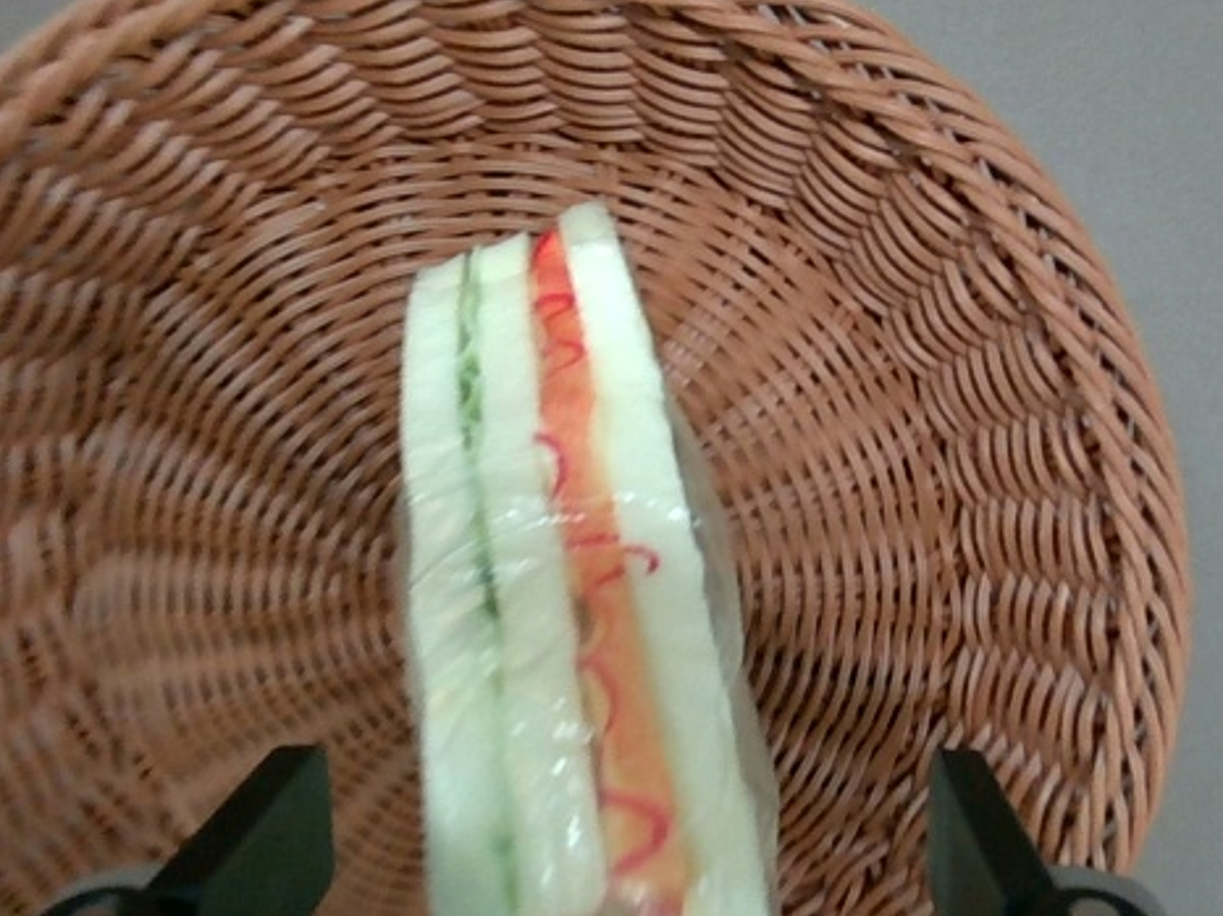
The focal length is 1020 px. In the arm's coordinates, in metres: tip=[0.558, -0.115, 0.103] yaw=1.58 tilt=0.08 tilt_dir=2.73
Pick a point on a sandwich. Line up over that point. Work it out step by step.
Sandwich: at (578, 665)
Spot straight below the gripper: (637, 764)
Gap right in the image ≈ -0.009 m
Gap up in the image ≈ 0.018 m
Image right, in the arm's axes = (cos(yaw), sin(yaw)) = (cos(1.58), sin(1.58)) = (-0.009, 1.000)
Image up, in the arm's axes = (-sin(yaw), cos(yaw)) = (-1.000, -0.009)
Move = gap right * image right + gap up * image up = -0.009 * (-0.009, 1.000) + 0.018 * (-1.000, -0.009) = (-0.018, -0.009) m
Goal = tip + move = (0.558, -0.115) + (-0.018, -0.009) = (0.540, -0.124) m
Length of the move = sqrt((-0.018)^2 + (-0.009)^2) = 0.02012 m
Already lined up (within 0.02 m)? 0.02012 >= 0.02, so no
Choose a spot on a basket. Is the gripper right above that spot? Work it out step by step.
Basket: at (969, 321)
Spot straight below the gripper: (637, 764)
Gap right in the image ≈ 0.072 m
Gap up in the image ≈ 0.071 m
Image right, in the arm's axes = (cos(yaw), sin(yaw)) = (cos(1.58), sin(1.58)) = (-0.009, 1.000)
Image up, in the arm's axes = (-sin(yaw), cos(yaw)) = (-1.000, -0.009)
Move = gap right * image right + gap up * image up = 0.072 * (-0.009, 1.000) + 0.071 * (-1.000, -0.009) = (-0.072, 0.071) m
Goal = tip + move = (0.558, -0.115) + (-0.072, 0.071) = (0.486, -0.044) m
Length of the move = sqrt((-0.072)^2 + 0.071^2) = 0.101 m
Lined up (within 0.02 m)? 0.101 >= 0.02, so no
